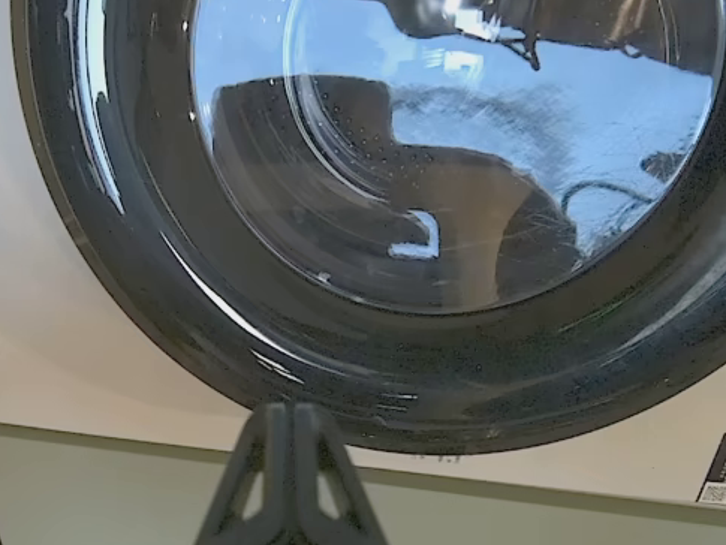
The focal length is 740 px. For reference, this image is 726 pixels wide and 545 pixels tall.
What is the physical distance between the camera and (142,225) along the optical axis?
45.4 centimetres

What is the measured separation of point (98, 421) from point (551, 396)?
0.35 m

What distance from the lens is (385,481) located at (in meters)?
0.56

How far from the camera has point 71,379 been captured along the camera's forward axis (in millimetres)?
561

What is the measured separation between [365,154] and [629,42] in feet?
0.52

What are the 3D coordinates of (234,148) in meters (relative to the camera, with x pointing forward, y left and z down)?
(0.464, 0.082, -0.078)

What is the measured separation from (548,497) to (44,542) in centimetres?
46.5

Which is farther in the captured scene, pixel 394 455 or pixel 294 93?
pixel 394 455

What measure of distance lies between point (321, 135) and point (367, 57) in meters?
0.05

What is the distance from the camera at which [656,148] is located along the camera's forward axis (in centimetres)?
44.1

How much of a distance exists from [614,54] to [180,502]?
470 millimetres

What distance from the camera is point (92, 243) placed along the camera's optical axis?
1.492ft

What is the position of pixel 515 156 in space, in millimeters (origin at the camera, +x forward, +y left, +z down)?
(453, -91, -69)

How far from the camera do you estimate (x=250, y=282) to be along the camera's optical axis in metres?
0.47

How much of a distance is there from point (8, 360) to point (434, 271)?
0.35 metres

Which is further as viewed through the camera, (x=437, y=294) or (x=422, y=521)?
(x=422, y=521)

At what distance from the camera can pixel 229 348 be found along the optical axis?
1.575 feet

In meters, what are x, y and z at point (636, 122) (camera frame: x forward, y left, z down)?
(0.438, -0.155, -0.085)

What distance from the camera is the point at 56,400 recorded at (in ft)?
1.88

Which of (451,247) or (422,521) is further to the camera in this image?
(422,521)

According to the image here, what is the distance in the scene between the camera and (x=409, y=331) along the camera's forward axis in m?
0.48
